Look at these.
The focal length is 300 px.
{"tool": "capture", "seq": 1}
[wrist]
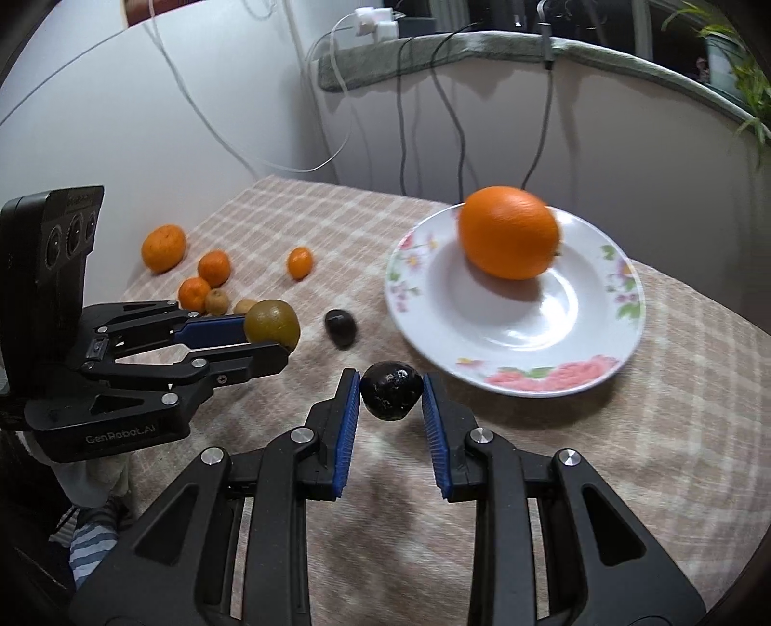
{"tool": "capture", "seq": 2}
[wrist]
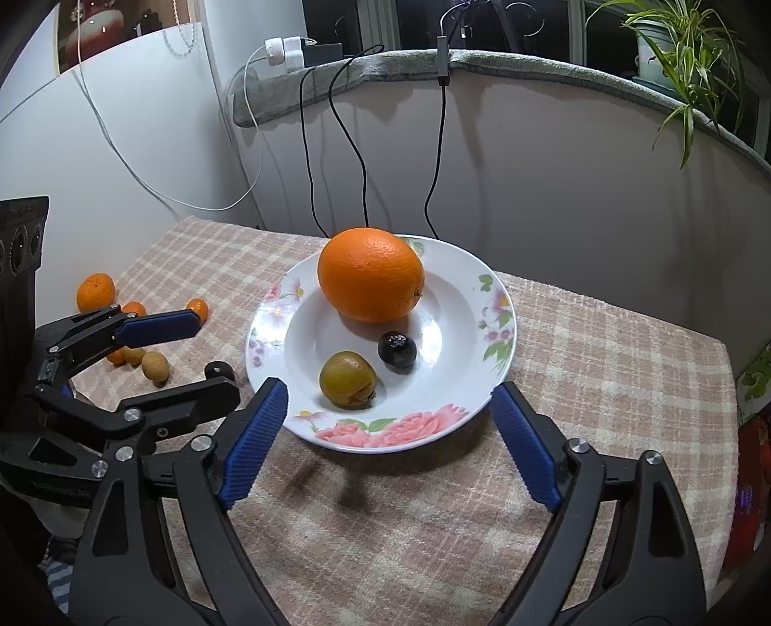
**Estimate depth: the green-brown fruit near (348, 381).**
0.158 m.

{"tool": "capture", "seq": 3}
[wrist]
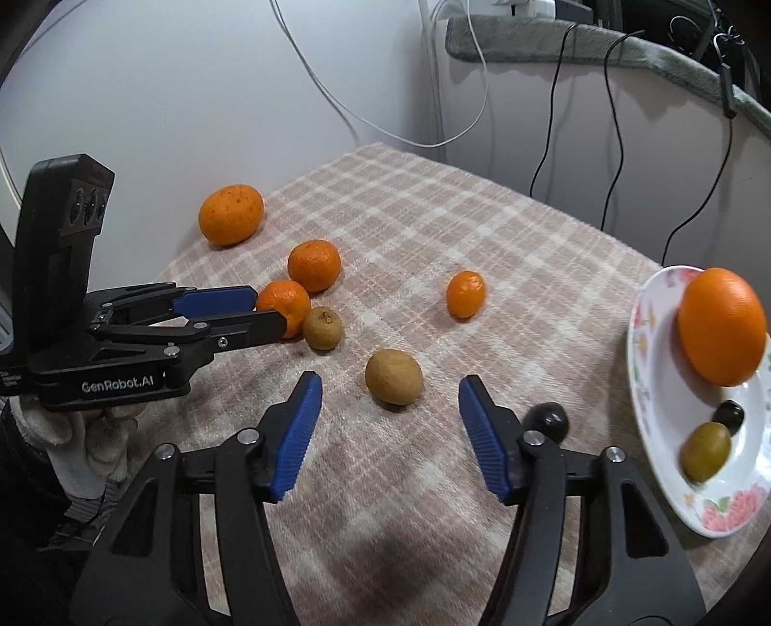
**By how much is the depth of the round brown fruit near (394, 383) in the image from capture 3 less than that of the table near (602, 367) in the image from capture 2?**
0.035 m.

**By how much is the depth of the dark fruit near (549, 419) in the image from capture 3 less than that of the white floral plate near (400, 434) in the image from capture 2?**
0.027 m.

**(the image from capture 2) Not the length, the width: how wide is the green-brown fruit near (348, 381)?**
0.035 m.

